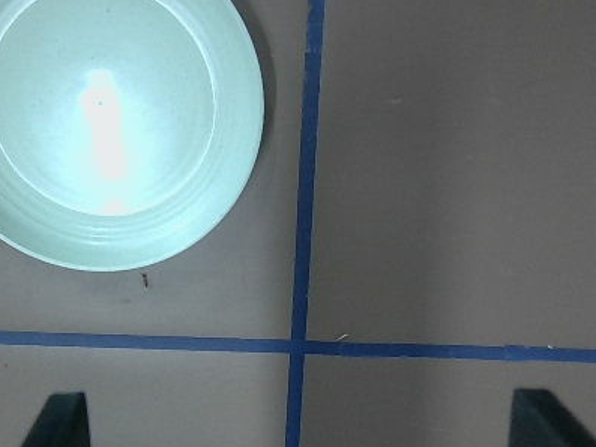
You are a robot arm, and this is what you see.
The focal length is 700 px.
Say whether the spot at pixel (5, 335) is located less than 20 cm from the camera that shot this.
Nope.

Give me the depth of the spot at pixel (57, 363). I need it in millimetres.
463

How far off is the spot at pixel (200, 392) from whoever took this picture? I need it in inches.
18.6

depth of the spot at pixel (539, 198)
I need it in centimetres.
44.8

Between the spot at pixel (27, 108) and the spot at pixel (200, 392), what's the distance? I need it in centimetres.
21.6

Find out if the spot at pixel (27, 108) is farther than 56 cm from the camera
Nope.

